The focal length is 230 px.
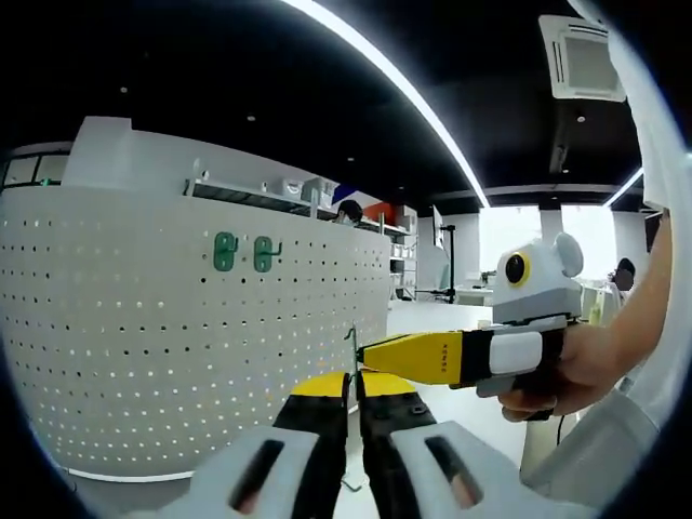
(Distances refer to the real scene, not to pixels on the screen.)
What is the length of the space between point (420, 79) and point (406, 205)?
354.2cm

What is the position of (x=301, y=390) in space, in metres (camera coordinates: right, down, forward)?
(-0.020, 0.052, 0.083)

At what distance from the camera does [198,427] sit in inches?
7.31

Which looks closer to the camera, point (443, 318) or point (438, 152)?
point (443, 318)

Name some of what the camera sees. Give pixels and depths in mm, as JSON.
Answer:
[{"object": "white pegboard wall", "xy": [162, 324], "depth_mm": 176}, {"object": "long ceiling light", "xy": [423, 108], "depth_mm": 1799}]

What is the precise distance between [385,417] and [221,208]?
10.07 inches

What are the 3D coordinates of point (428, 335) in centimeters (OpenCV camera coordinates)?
(3.9, 3.4, 10.2)

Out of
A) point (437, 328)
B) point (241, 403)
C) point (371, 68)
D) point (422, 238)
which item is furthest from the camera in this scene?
point (422, 238)

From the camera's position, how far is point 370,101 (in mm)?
2044

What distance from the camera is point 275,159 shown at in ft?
9.589

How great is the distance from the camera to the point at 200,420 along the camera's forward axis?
0.627ft

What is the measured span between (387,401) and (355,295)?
1.100 ft

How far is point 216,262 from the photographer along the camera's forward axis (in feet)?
0.744

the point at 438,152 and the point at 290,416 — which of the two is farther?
the point at 438,152

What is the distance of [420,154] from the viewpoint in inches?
124.74

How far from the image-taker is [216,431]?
0.204m

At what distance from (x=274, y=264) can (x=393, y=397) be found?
244 mm

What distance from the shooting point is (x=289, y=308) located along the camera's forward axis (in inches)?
11.92
